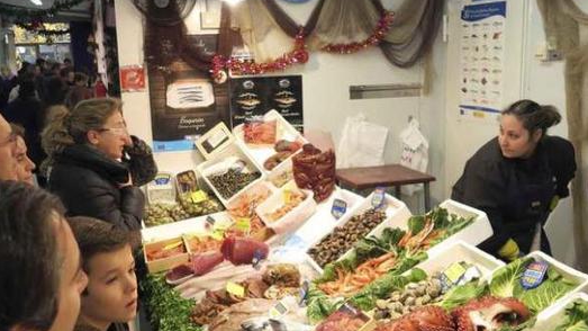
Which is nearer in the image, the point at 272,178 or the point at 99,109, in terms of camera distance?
the point at 99,109

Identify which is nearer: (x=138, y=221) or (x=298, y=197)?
(x=138, y=221)

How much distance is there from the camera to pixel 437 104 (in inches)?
261

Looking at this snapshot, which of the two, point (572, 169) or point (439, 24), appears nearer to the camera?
point (572, 169)

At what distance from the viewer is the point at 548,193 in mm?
3878

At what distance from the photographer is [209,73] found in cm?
601

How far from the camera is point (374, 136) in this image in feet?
21.5

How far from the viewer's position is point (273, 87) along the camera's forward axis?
20.4ft

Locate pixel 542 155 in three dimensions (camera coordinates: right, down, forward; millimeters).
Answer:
(1544, -59, 3923)

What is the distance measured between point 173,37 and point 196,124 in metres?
0.80

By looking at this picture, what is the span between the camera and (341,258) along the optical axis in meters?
3.43

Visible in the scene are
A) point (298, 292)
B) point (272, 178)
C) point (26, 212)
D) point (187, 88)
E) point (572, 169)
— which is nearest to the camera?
point (26, 212)

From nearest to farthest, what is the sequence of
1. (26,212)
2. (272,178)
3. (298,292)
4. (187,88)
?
(26,212) → (298,292) → (272,178) → (187,88)

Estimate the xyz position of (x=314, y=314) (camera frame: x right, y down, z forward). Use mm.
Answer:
(91, 666, 2816)

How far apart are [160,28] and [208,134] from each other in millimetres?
1025

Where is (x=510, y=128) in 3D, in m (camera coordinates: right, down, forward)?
(1.27, -0.21, 3.69)

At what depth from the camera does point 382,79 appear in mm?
6572

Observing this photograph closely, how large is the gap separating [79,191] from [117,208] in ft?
0.73

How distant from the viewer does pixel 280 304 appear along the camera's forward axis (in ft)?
9.70

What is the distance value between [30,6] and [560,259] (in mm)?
22030

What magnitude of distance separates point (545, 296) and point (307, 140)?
3831mm

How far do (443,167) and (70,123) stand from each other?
422 centimetres

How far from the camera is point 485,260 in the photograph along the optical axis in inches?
114
